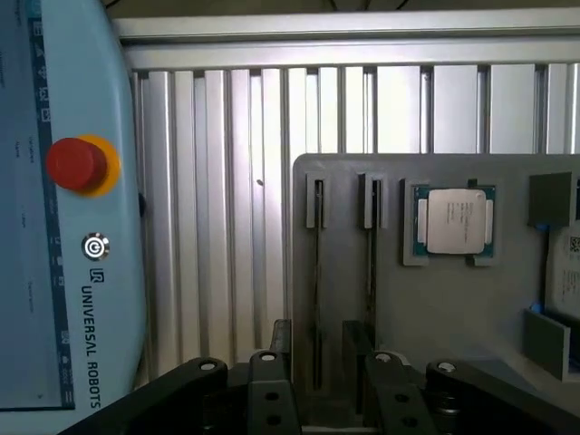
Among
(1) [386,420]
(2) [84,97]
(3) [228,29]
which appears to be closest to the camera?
(1) [386,420]

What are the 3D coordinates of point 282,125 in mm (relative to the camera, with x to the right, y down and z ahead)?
(-5, -69, 255)

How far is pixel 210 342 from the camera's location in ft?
0.865

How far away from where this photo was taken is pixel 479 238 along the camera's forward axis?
0.232 meters

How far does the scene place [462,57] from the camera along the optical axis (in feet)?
0.812

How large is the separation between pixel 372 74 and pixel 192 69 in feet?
0.421

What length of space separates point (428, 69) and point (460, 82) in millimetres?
25

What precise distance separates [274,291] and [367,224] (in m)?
0.086

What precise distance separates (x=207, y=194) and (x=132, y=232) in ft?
0.197

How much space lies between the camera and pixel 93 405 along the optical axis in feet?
0.741

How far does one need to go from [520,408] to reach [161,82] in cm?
26.7

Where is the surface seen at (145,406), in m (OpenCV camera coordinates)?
(-0.032, 0.041, 0.079)

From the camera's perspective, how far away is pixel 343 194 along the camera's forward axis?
246 millimetres

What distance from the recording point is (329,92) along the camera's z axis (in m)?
0.253

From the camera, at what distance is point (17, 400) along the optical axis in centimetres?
23.1

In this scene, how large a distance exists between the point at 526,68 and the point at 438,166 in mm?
94

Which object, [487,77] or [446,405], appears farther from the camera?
[487,77]

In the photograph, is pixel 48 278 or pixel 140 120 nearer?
pixel 48 278

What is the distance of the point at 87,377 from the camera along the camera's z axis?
225 mm

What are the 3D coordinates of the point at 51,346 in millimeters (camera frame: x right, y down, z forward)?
(-154, 81, 229)

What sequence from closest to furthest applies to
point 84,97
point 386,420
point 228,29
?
point 386,420, point 84,97, point 228,29

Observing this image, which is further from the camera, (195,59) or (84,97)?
(195,59)

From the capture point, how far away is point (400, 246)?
0.247 metres
